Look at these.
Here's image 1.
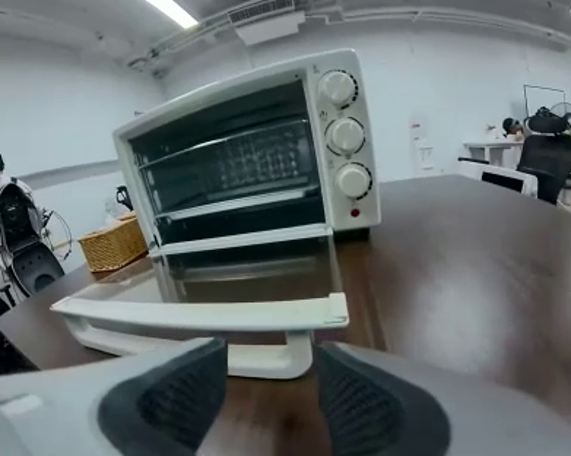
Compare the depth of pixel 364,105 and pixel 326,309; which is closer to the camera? pixel 326,309
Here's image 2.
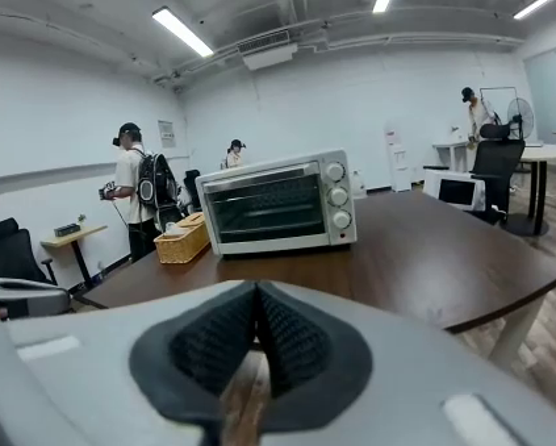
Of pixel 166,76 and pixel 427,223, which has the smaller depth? pixel 427,223
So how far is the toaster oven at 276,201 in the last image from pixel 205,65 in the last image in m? 3.85
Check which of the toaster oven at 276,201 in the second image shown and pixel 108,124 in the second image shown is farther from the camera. pixel 108,124 in the second image shown
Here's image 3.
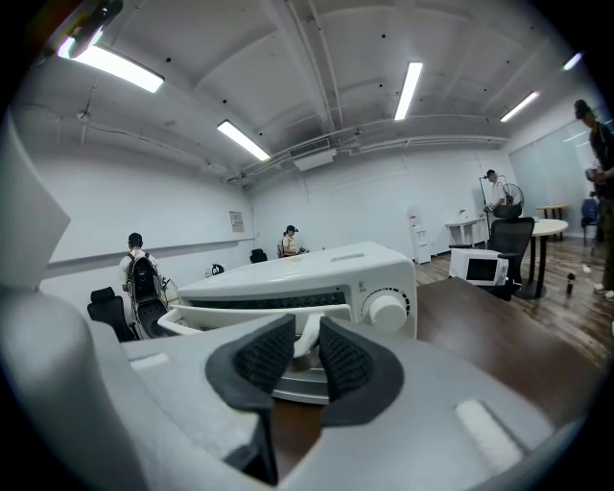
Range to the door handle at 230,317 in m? 0.15
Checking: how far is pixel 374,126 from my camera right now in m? 2.52
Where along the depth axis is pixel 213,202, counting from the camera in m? 2.88
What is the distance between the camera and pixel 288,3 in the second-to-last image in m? 1.88
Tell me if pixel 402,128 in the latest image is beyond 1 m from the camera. Yep.
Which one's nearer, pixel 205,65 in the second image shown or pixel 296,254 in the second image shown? pixel 296,254 in the second image shown
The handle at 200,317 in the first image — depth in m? 0.12
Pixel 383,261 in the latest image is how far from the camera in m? 0.14
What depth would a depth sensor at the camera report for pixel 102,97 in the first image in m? 2.24
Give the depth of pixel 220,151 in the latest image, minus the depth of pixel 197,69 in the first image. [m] -0.82
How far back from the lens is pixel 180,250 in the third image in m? 2.10
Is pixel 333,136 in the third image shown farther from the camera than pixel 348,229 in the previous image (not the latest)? Yep.
